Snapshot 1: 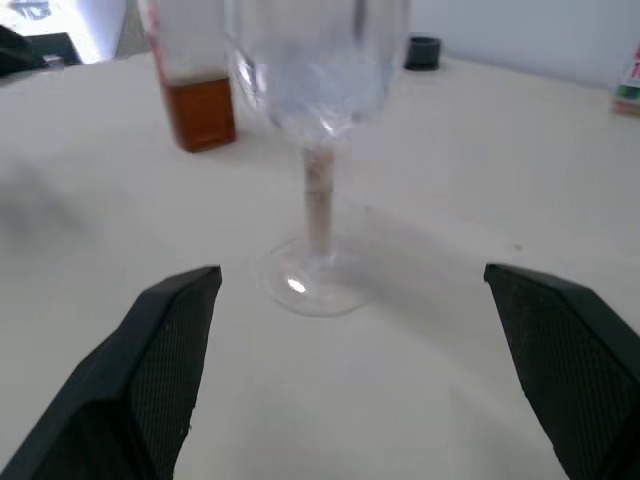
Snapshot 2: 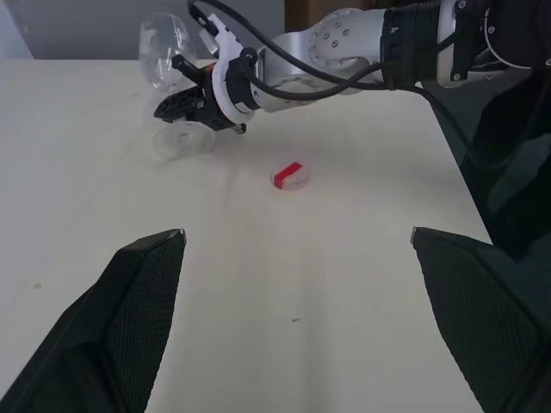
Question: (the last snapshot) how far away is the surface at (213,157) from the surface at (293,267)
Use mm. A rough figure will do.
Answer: 170 millimetres

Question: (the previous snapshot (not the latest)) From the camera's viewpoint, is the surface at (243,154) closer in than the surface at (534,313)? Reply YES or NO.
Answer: NO

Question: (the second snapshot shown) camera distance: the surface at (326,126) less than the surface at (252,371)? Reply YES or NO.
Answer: NO

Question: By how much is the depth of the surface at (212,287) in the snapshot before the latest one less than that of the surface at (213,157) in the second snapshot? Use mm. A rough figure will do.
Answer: 289 millimetres

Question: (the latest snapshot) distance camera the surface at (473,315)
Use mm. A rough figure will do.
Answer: 73 millimetres

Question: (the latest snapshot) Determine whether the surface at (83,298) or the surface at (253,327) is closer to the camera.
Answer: the surface at (83,298)

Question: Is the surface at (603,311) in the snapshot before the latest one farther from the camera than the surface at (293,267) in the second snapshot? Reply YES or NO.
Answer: NO

